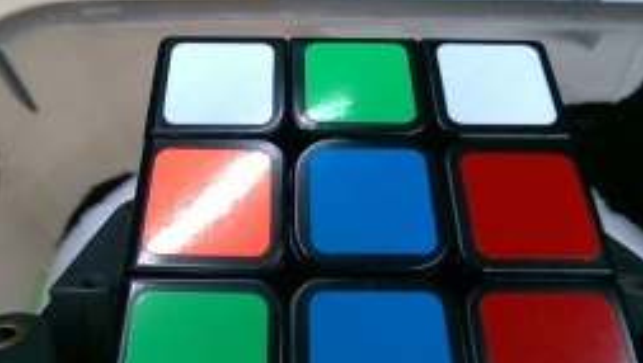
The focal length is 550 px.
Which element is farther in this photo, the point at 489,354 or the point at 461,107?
the point at 461,107

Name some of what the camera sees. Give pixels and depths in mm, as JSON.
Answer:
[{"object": "cube", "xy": [372, 239], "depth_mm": 75}]

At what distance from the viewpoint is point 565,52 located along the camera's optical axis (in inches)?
6.28

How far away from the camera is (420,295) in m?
0.071

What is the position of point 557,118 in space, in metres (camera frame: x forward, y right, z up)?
(0.088, 0.037, 0.010)

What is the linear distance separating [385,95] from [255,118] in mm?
21

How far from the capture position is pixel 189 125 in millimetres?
84

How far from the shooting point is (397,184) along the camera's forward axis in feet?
0.262

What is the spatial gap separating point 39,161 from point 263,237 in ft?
0.383

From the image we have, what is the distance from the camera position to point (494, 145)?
8.4cm

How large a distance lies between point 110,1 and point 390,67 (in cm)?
9.2

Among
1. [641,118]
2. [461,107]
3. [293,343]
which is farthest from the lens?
[641,118]

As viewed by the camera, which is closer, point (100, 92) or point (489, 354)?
point (489, 354)

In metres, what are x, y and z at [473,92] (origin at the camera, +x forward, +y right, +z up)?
(0.090, 0.024, 0.014)

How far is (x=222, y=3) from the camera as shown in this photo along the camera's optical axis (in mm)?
150

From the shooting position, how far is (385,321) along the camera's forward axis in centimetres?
6.9

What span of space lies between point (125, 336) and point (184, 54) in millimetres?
48

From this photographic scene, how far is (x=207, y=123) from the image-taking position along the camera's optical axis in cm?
8.4
